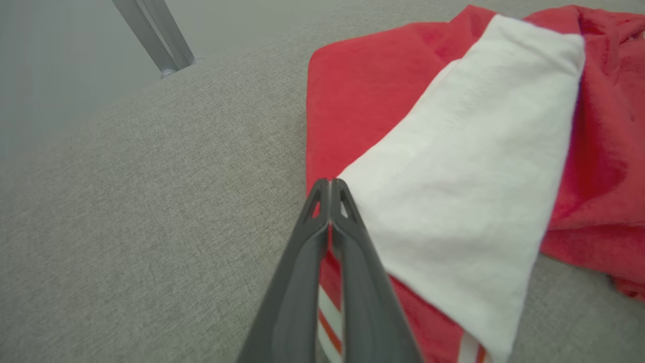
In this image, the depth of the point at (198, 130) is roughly 196 millimetres.
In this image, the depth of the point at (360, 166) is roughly 113 millimetres.
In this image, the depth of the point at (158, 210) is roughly 155 millimetres.
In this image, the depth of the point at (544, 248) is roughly 123 millimetres.
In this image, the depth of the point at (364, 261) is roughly 67 millimetres.
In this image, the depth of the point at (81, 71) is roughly 440 millimetres.
